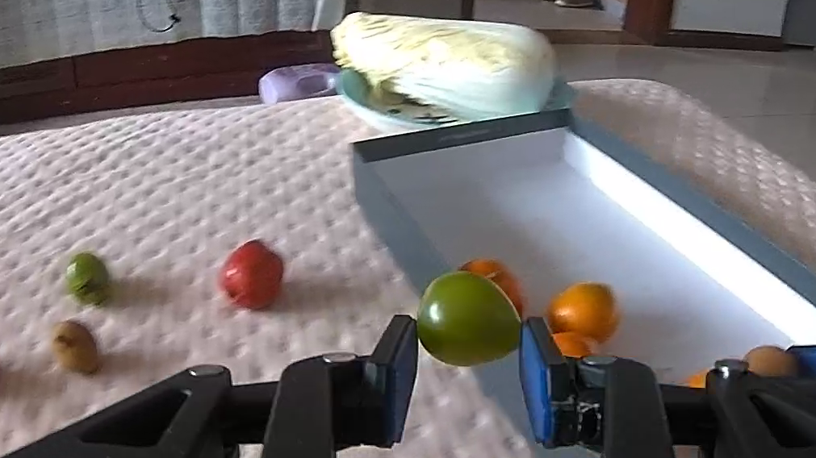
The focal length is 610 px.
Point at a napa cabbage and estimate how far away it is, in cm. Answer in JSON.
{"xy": [447, 64], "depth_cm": 48.6}
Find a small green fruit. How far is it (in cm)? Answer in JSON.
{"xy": [88, 278], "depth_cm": 27.6}
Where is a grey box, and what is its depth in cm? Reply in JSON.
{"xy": [391, 201], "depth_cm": 32.6}
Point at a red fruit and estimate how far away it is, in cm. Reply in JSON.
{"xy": [251, 274], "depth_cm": 29.0}
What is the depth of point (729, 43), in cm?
284.8
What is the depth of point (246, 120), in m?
0.496
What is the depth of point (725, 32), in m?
2.815
